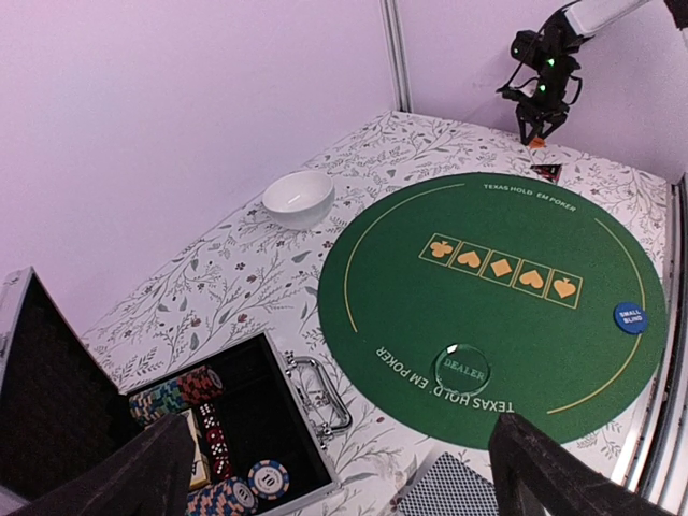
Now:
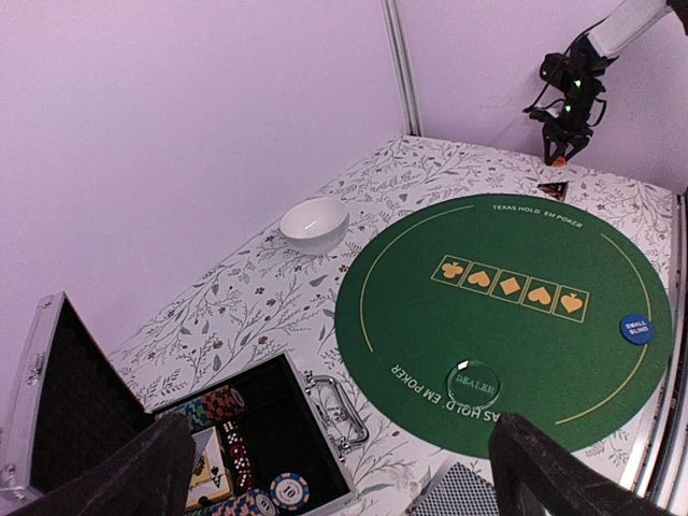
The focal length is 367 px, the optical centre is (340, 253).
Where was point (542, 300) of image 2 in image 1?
[534, 283]
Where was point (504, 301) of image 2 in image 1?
[495, 283]
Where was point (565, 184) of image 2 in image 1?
[559, 166]
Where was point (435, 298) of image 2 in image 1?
[423, 277]
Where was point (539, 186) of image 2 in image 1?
[531, 167]
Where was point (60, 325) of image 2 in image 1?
[27, 302]
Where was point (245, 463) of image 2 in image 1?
[222, 449]
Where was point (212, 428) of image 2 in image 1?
[188, 411]
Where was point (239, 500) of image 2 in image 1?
[216, 489]
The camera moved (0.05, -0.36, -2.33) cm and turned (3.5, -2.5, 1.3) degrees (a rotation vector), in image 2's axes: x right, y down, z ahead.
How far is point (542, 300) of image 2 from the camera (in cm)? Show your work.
Match in image 1: (534, 283)
Lens distortion: too large to triangulate
Depth by eye ≈ 43.1 cm
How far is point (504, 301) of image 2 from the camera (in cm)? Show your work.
Match in image 1: (495, 283)
Lens distortion: too large to triangulate
Depth by eye ≈ 44.9 cm
